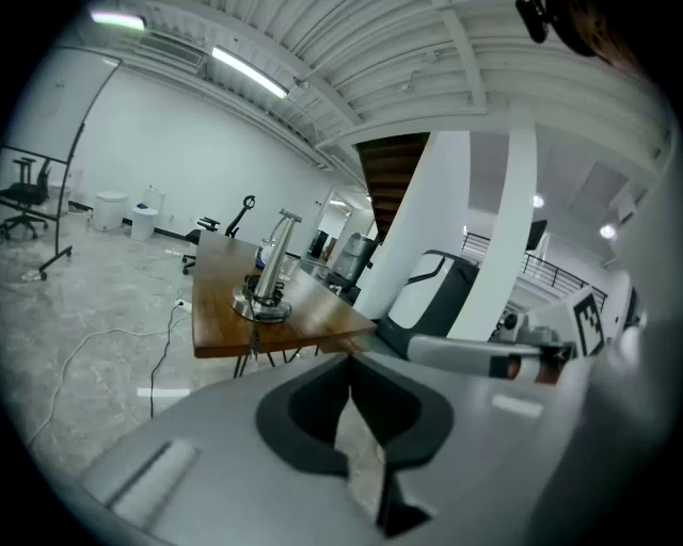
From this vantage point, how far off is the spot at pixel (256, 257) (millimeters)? 647 millimeters
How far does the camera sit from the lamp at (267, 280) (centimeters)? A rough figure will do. 36 centimeters
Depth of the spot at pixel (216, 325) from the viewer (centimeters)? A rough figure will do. 25 centimeters
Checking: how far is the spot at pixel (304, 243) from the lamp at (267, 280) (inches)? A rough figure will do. 141 inches
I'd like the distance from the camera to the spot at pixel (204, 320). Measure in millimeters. 239 millimeters
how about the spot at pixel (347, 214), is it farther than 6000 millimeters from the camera no
